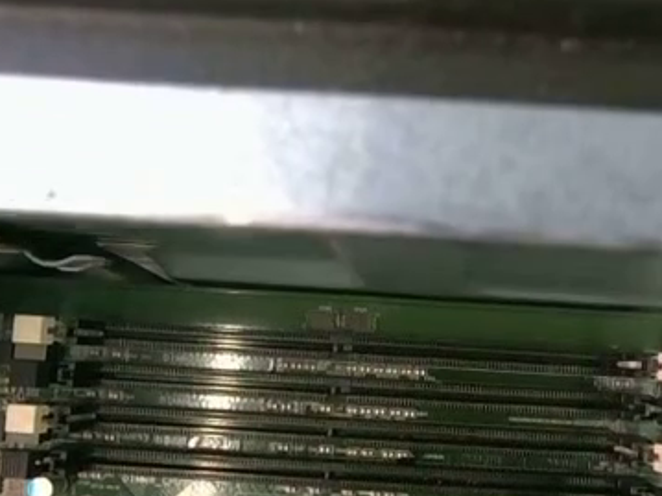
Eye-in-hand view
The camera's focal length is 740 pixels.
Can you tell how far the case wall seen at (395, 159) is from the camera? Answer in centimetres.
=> 3.5
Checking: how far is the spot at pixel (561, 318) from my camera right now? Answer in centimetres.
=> 17.5
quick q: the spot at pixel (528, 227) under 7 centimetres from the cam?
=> yes
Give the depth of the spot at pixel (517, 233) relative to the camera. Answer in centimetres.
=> 3.4
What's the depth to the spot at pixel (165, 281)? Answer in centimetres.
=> 19.0
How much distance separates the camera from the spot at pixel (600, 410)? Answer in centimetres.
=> 16.9
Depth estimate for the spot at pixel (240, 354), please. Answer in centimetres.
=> 18.4
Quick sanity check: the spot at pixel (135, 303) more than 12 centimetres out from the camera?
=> yes
